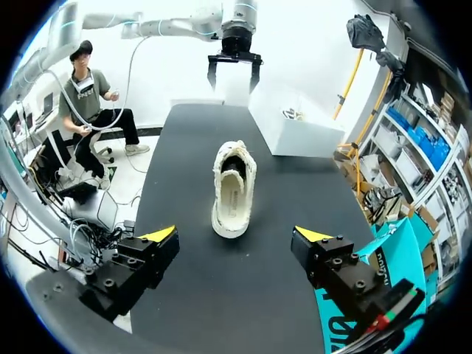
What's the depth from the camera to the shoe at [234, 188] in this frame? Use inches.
around 12.6 inches
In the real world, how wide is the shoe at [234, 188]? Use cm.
around 7.5 centimeters
